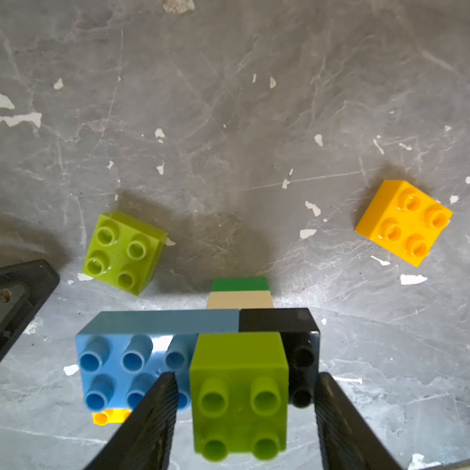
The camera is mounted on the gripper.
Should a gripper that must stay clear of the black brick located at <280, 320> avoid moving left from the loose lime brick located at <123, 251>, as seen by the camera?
No.

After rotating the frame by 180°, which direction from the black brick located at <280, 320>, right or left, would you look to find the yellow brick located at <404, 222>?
Left.

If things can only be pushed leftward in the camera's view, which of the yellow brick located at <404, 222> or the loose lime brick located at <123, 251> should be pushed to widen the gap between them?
The loose lime brick.

